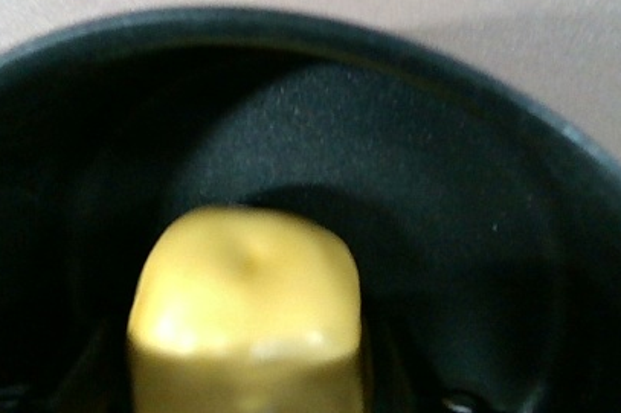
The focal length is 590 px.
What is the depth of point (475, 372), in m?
0.170
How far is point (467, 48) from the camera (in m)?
0.157
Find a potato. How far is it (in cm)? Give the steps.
Location: (247, 343)
Endpoints: (127, 347), (362, 347)
Apparent span = 362 − 127 = 235 px
Real span ≈ 5.3 cm
Distance = focal length × real span / apparent span = 590 × 5.3 / 235 = 13.3 cm
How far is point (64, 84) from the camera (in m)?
0.108
